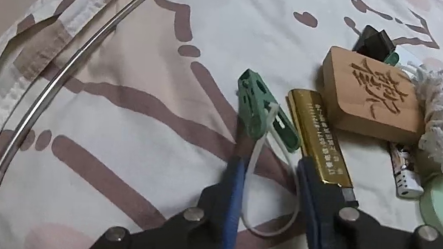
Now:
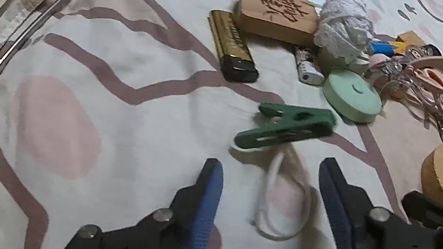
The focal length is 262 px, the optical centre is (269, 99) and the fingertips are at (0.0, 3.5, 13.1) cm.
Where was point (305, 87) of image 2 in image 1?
[402, 204]
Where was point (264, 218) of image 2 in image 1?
out of view
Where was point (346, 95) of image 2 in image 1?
out of view
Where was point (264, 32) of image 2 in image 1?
[362, 130]
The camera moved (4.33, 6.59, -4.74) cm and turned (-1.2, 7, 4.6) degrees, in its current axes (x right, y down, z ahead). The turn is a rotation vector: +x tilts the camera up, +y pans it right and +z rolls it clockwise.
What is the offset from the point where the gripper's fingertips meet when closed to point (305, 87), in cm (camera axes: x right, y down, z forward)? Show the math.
Same point in image 1: (402, 204)
Lens distortion: too large to triangulate
Estimated depth ≈ 19.4 cm
Right of the camera = (x − centre x) × depth / focal length = (305 − 269) × 19.4 / 262 = 2.7 cm
Down from the camera = (y − centre y) × depth / focal length = (87 − 99) × 19.4 / 262 = -0.9 cm
From the fingertips = (right, down, depth) − fingertips = (2.7, -0.9, 19.4) − (0.0, 3.5, 13.1) = (2.7, -4.4, 6.3) cm
If I closed now, would that point be between the fingertips? no
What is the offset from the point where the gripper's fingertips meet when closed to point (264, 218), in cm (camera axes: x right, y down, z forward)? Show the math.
Same point in image 1: out of view, so can't triangulate
Estimated depth ≈ 11.4 cm
Right of the camera ≈ -0.2 cm
Down from the camera ≈ 5.6 cm
From the fingertips = (right, down, depth) − fingertips = (-0.2, 5.6, 11.4) − (0.0, 3.5, 13.1) = (-0.2, 2.1, -1.7) cm
If I closed now, would that point be between the fingertips? maybe
